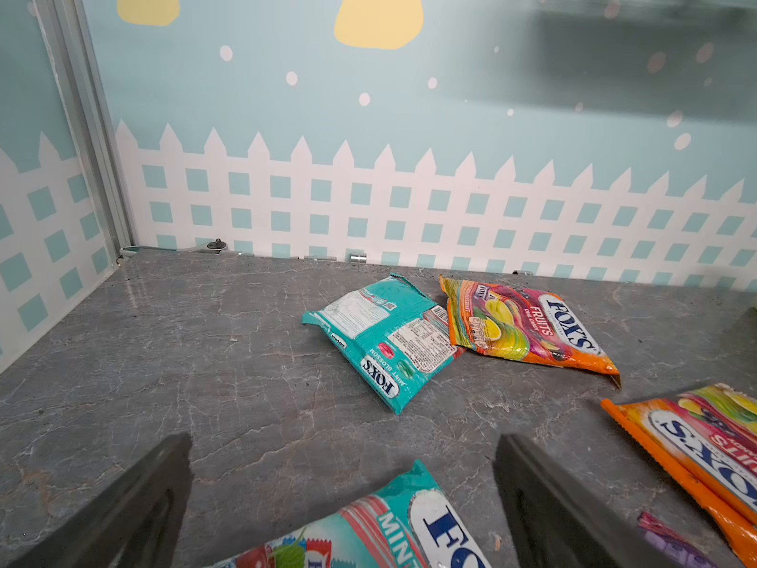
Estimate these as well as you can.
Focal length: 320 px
I need to move sideways to line up with the label-up teal bag near <387, 326>, and the move is 4.8 cm to the right.
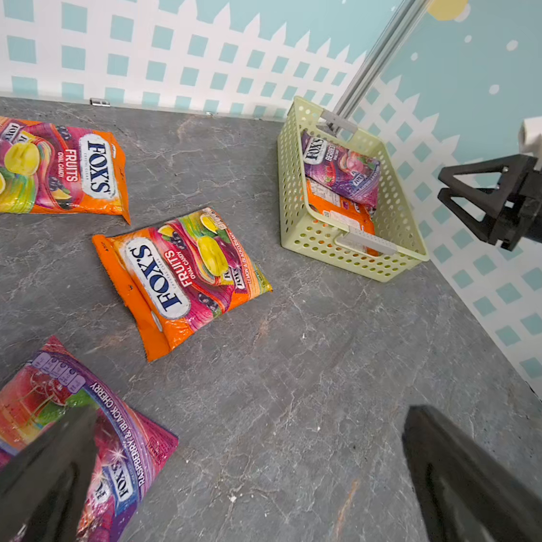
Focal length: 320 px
I need to move sideways to line up with the orange bag near <182, 272>, and the move is 7.0 cm to the left.
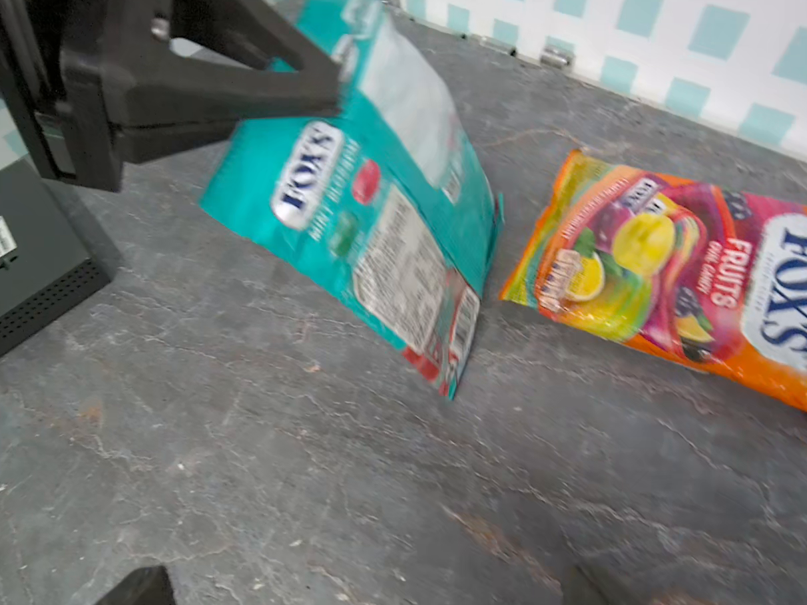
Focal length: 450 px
I need to move sideways to line up with the orange candy bag near <700, 273>, and the move is 19.0 cm to the right.
